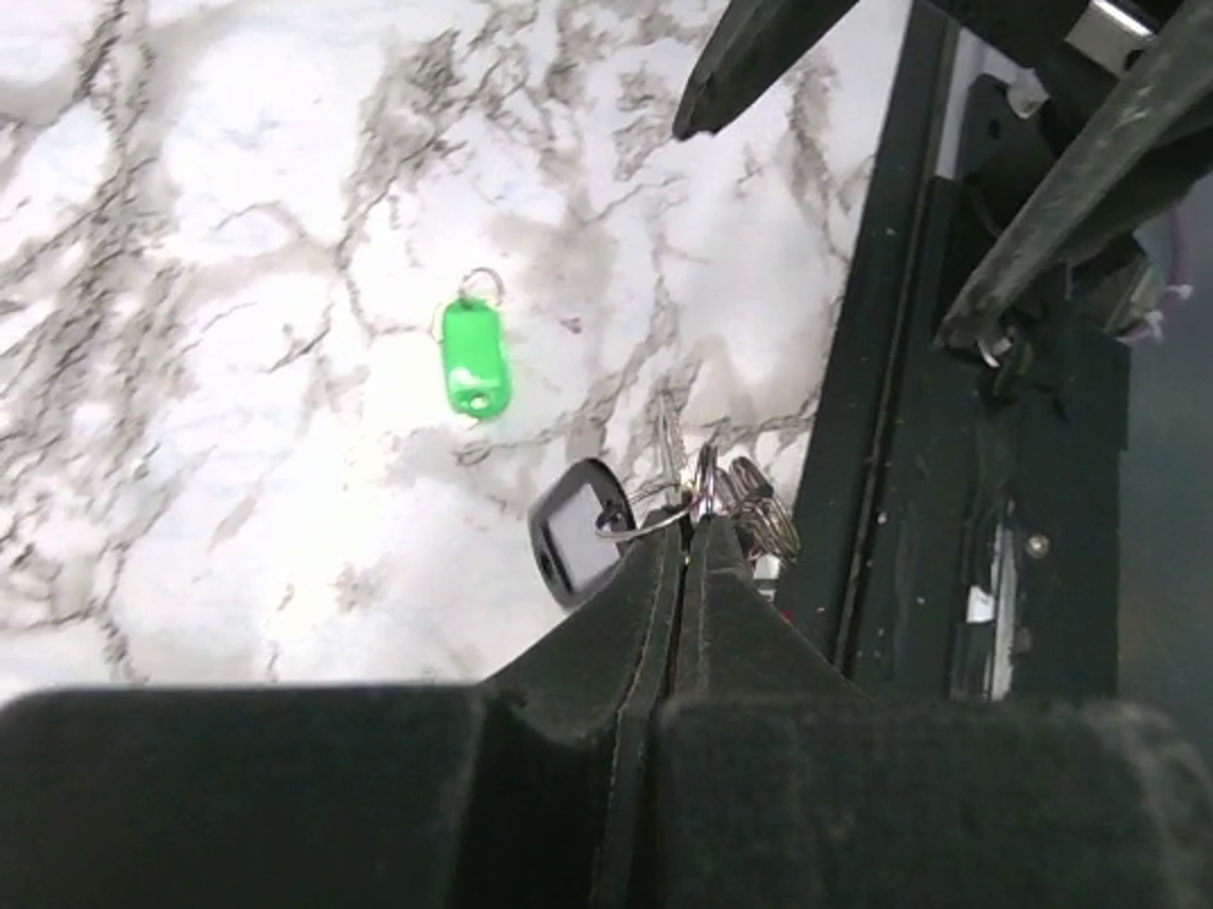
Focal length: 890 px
For the green key, is its width over 1 cm?
(1) No
(2) Yes

2

Please tell me the depth of the green key as seen from the camera.
(1) 32 cm
(2) 56 cm

1

